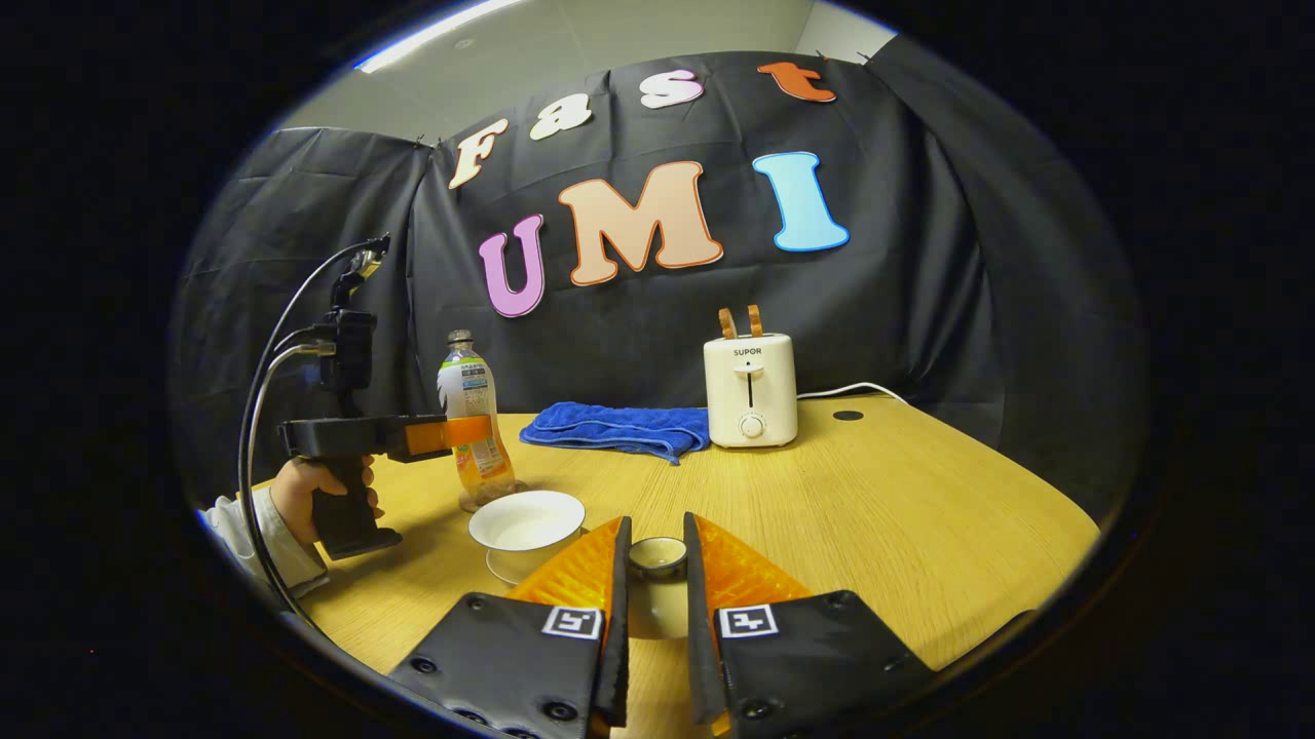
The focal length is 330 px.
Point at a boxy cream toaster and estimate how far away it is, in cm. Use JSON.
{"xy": [746, 360], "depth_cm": 41.0}
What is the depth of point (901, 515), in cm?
20.2
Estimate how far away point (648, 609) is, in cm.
9.0
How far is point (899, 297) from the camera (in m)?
0.506
